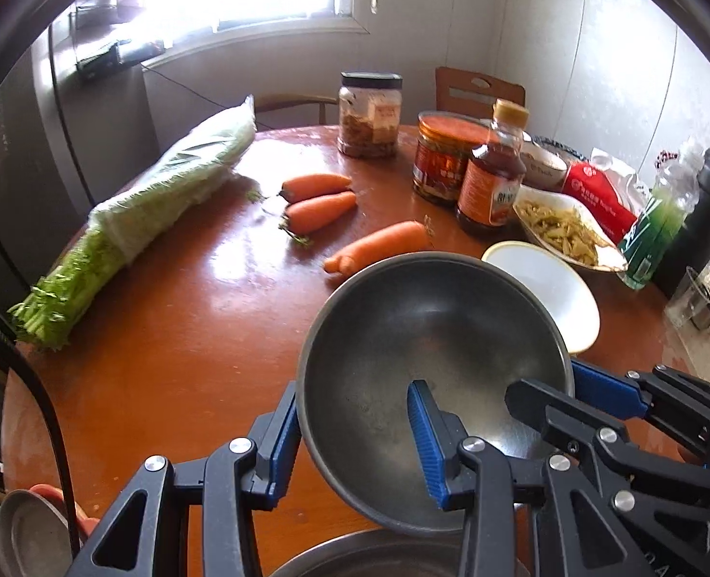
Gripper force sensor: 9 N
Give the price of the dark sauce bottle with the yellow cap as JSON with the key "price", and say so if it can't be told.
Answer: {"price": "cannot be told from the photo"}
What's the distance from my viewpoint to the brown table at (180, 361)?
Answer: about 19.7 cm
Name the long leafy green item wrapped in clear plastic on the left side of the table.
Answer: A bunch of celery
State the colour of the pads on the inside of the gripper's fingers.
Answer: Blue
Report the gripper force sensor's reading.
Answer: The gripper force sensor reads 9 N.
